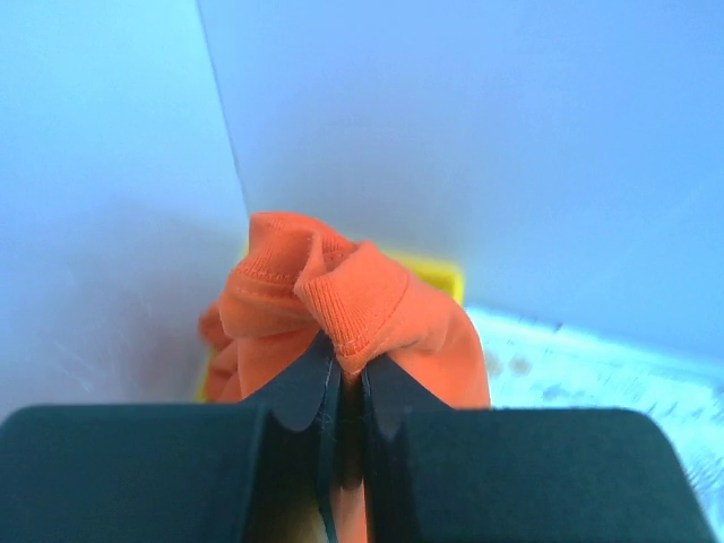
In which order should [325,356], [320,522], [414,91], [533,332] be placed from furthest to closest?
[533,332]
[414,91]
[325,356]
[320,522]

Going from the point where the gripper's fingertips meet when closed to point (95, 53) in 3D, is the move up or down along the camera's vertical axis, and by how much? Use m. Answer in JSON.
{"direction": "up", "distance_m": 0.129}

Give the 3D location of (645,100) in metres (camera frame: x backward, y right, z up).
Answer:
(-0.273, 0.182, 0.110)

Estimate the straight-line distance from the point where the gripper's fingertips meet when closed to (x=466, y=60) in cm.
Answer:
21.0

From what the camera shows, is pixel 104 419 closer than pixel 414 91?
Yes

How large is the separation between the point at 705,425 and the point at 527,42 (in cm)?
51.6

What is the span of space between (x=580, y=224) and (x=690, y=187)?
80mm

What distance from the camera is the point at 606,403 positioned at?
526 millimetres

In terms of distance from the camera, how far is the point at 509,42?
0.855 feet

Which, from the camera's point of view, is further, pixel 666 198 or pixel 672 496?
pixel 666 198

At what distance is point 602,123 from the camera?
0.961ft

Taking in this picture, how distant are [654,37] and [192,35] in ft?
0.910

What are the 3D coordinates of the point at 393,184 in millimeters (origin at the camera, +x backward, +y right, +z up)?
(-382, 34, 78)

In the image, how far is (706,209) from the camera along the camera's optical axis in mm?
336

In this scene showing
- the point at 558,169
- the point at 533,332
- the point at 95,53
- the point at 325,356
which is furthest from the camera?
the point at 533,332

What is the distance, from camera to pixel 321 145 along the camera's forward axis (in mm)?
358

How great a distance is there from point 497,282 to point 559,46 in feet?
0.865

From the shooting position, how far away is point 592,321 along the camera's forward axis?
0.506 meters

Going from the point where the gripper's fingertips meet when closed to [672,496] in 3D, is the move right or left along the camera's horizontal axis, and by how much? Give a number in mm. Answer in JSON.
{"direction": "right", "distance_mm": 23}

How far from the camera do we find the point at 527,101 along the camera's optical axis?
290mm

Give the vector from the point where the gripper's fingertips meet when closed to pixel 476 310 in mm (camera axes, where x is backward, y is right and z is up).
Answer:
(-391, 152, -24)

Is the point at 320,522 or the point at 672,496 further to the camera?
the point at 320,522

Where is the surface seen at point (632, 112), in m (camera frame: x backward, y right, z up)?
(-0.282, 0.180, 0.105)

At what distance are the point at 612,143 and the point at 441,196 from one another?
132 mm

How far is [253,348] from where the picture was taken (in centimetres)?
14.0

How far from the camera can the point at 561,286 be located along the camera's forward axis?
1.512 feet

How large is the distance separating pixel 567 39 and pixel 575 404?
421 millimetres
